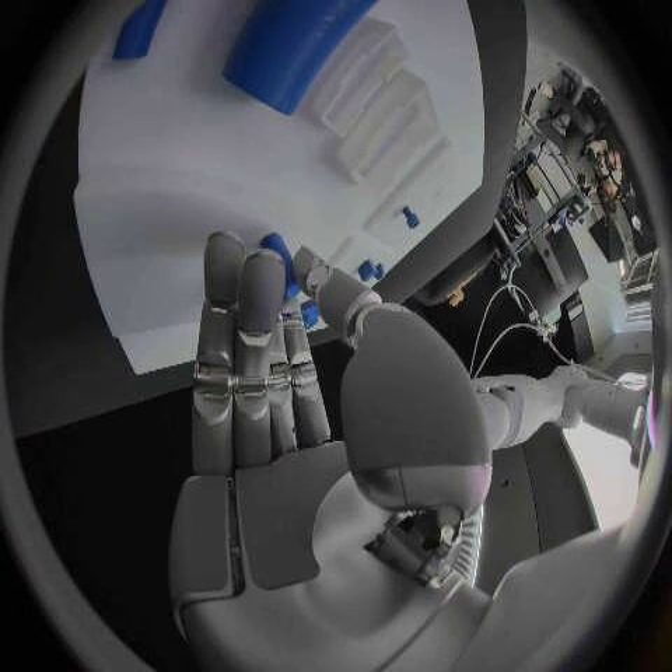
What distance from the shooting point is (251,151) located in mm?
78

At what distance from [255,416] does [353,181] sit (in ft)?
0.481

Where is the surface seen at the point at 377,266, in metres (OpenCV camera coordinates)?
(0.071, -0.083, 0.270)

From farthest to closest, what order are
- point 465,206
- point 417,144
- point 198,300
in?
1. point 465,206
2. point 198,300
3. point 417,144

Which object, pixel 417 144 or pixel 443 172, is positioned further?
pixel 443 172

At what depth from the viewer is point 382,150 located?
11.2 centimetres

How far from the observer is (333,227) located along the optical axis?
6.51 inches

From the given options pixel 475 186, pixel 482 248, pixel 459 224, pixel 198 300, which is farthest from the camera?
pixel 482 248

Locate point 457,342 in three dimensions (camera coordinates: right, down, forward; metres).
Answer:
(1.916, 0.086, 2.463)

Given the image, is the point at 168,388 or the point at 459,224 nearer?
the point at 168,388

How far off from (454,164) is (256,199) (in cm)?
20.6

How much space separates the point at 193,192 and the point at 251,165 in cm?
3.5

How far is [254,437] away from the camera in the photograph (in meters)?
0.081

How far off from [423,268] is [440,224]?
0.190 metres

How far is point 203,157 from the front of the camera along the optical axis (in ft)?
0.219

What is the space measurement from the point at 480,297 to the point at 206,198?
2993 millimetres

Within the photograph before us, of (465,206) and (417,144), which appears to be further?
(465,206)

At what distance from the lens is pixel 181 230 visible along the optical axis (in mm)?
89

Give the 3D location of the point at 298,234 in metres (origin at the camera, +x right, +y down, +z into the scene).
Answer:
(-0.027, -0.069, 0.152)

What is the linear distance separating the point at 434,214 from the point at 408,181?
0.113 metres

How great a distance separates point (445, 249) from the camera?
1.355ft

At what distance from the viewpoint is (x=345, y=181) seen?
0.126 meters

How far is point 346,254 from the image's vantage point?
0.214m
